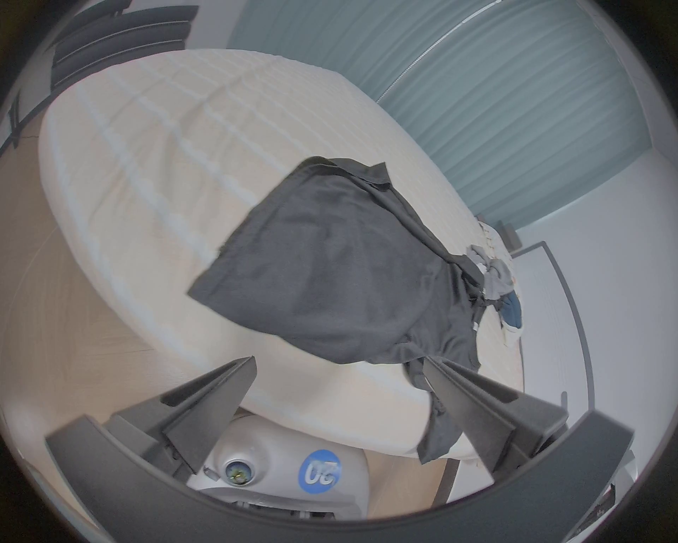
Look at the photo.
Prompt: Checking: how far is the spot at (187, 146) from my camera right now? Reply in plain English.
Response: Seen from the camera, the spot at (187, 146) lies at a depth of 5.9 in.

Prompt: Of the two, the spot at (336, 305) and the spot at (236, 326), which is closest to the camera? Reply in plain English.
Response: Between the spot at (336, 305) and the spot at (236, 326), the lens is nearest to the spot at (236, 326).

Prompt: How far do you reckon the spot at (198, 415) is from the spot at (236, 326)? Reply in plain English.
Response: distance from the spot at (198, 415) to the spot at (236, 326) is roughly 3.7 in

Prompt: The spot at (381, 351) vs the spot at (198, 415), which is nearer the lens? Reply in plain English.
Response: Of the spot at (381, 351) and the spot at (198, 415), the shallower in depth is the spot at (198, 415).

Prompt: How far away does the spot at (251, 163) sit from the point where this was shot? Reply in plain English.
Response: Measured from the camera, the spot at (251, 163) is 7.7 in away.

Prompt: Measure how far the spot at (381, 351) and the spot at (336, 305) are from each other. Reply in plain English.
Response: The distance separating the spot at (381, 351) and the spot at (336, 305) is roughly 3.0 in.

